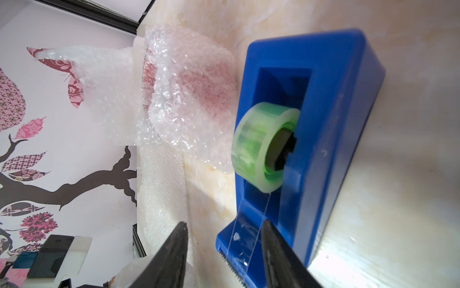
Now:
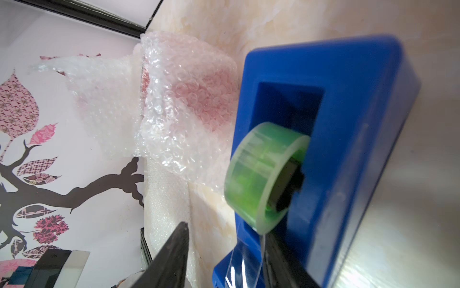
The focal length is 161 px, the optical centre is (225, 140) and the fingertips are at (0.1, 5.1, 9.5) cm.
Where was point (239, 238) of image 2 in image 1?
[240, 209]
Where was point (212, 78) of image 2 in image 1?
[213, 69]
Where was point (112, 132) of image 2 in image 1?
[115, 120]
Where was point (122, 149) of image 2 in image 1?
[125, 137]
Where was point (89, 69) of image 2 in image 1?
[96, 58]
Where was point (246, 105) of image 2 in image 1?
[249, 86]
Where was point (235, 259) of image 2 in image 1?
[237, 226]
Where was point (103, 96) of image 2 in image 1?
[109, 85]
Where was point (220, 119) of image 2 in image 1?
[220, 106]
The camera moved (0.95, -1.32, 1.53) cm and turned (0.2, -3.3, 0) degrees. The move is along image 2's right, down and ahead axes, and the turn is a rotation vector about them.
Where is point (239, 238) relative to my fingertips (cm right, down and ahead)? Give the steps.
Match in image 1: (240, 209)
Lens distortion: small
Corrected for the turn = (240, 209) rotated by (-0.2, 3.3, 0) degrees = (249, 210)
Disparity in y = 210 − 238 = -28 px
Pixels from centre = 210 − 140 = 70 px
Depth = (focal length × move down − pixels from centre × move ahead) / disparity = (161 × (-1.32) − 70 × 1.53) / (-28) = (-212.52 − 107.1) / (-28) = -319.62 / (-28) = 11.4 cm
Right of the camera ≈ 1.0 cm
Down from the camera ≈ 6.5 cm
Offset = (right, down, depth) − fingertips = (1.0, 6.5, 11.4) − (0.1, 5.1, 9.5) = (0.9, 1.4, 1.9) cm
Would closing now pinch that exact spot? no
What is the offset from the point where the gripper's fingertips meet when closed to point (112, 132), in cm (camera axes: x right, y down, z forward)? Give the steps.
Match in image 1: (115, 120)
Lens distortion: small
Corrected for the turn = (115, 120) rotated by (-0.2, 3.3, 0) degrees = (128, 121)
Disparity in x = 128 − 112 = 16 px
Pixels from centre = 128 − 225 = -97 px
Depth = (focal length × move right − pixels from centre × move ahead) / disparity = (161 × 0.95 − (-97) × 1.53) / 16 = (152.95 − (-148.41)) / 16 = 301.36 / 16 = 18.8 cm
Right of the camera = (x − centre x) × depth / focal length = (112 − 225) × 18.8 / 161 = -13.2 cm
Down from the camera = (y − centre y) × depth / focal length = (132 − 140) × 18.8 / 161 = -0.9 cm
Offset = (right, down, depth) − fingertips = (-13.2, -0.9, 18.8) − (0.1, 5.1, 9.5) = (-13.3, -6.0, 9.3) cm
Would closing now pinch that exact spot? no
